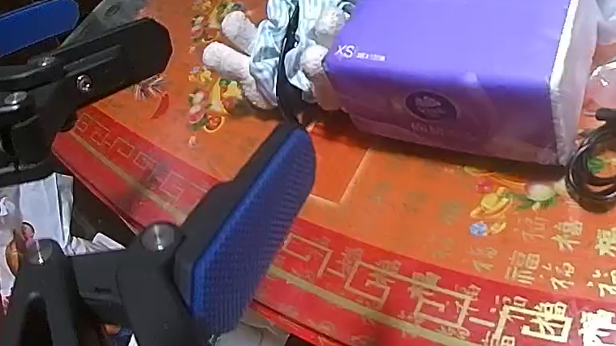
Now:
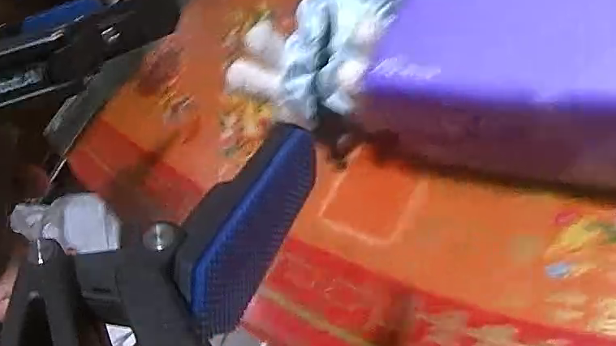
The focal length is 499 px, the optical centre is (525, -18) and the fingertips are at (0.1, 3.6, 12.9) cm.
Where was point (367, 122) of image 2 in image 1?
[323, 101]
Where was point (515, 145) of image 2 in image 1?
[447, 123]
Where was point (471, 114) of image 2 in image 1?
[412, 95]
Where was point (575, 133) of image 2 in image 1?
[496, 114]
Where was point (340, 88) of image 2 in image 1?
[302, 70]
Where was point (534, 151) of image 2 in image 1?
[462, 129]
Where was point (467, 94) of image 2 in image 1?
[410, 78]
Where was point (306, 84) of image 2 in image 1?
[273, 65]
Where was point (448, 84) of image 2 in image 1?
[395, 69]
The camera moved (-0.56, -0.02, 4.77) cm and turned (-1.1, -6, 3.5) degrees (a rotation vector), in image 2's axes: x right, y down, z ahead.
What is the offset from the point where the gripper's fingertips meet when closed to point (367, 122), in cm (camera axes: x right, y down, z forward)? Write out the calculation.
Match in image 1: (323, 101)
Lens distortion: too large to triangulate
Depth: about 23.4 cm
Right of the camera: about -7.9 cm
Down from the camera: about 7.0 cm
Offset = (right, down, depth) - fingertips = (-7.9, 7.0, 23.4) - (0.1, 3.6, 12.9) = (-8.0, 3.4, 10.5) cm
Is that point where the fingertips would close? no
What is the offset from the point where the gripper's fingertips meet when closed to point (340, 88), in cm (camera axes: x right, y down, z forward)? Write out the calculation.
Match in image 1: (302, 70)
Lens distortion: too large to triangulate
Depth: about 22.8 cm
Right of the camera: about -9.1 cm
Down from the camera: about 5.2 cm
Offset = (right, down, depth) - fingertips = (-9.1, 5.2, 22.8) - (0.1, 3.6, 12.9) = (-9.2, 1.6, 9.9) cm
Is that point where the fingertips would close? no
